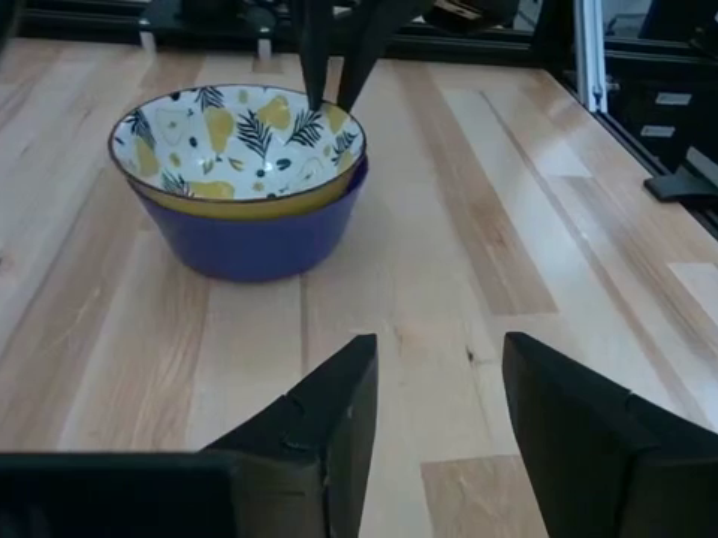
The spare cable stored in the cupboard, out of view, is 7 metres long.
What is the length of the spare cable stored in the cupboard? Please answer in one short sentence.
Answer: The spare cable is 7 metres long.
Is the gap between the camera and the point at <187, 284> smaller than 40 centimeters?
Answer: Yes.
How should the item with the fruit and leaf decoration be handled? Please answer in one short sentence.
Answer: It should be gripped gently by its rim and kept level while it is lifted.
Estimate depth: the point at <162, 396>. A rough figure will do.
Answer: ~20 centimeters.
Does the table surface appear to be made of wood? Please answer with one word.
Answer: Yes
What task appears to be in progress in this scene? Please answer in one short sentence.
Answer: A robot appears to be stacking or unstacking bowls on a table.
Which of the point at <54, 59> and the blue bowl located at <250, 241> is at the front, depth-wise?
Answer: The blue bowl located at <250, 241>.
